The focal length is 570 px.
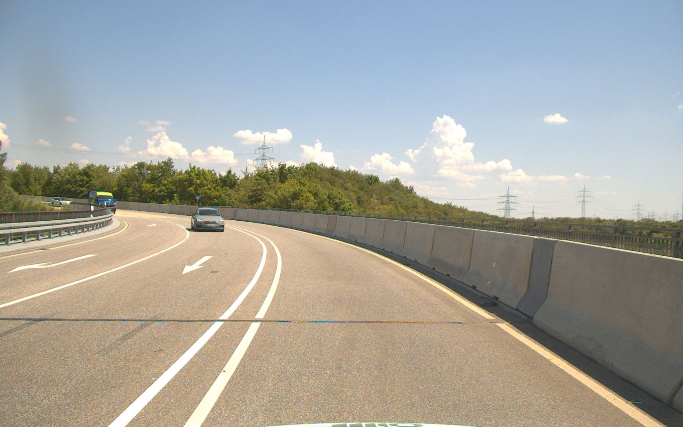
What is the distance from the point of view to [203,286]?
11602 millimetres

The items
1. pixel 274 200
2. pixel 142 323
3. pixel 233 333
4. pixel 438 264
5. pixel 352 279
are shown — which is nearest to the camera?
pixel 233 333

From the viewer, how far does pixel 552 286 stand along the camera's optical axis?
8288 mm

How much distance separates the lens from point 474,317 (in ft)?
28.6

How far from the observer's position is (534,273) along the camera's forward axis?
29.7ft

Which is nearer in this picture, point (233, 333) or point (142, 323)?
point (233, 333)

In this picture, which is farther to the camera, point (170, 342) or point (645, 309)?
point (170, 342)

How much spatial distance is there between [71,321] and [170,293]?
2.71m

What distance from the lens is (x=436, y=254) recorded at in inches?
619

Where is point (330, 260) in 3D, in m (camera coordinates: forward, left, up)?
(18.25, 0.53, -1.52)

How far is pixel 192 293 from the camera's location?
1082 centimetres

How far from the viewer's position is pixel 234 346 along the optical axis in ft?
21.9

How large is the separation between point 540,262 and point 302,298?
418 centimetres

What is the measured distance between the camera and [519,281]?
9615 mm

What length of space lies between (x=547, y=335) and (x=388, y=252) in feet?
45.3

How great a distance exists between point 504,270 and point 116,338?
664 centimetres

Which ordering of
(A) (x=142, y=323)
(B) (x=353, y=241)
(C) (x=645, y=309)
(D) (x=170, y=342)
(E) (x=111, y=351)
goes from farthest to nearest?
(B) (x=353, y=241) > (A) (x=142, y=323) > (D) (x=170, y=342) > (E) (x=111, y=351) > (C) (x=645, y=309)

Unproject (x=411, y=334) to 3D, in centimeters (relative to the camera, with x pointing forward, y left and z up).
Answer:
(747, -83, -154)

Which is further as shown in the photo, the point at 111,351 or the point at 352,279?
the point at 352,279

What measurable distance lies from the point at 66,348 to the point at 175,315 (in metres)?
2.29

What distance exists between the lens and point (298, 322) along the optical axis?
821cm

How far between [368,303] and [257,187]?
6309cm

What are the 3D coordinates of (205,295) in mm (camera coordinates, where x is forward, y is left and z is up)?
(10728, 2651, -1514)
